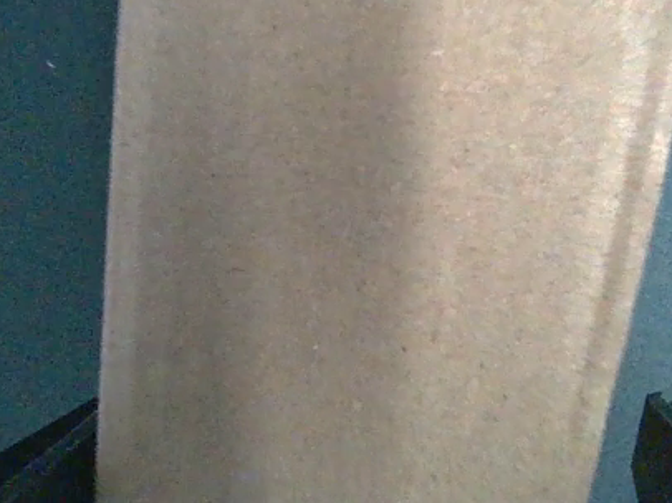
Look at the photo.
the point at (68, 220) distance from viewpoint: 17.0 cm
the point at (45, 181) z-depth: 16.8 cm
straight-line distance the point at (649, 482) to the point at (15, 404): 16.3 cm
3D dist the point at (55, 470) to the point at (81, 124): 10.8 cm
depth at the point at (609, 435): 16.5 cm
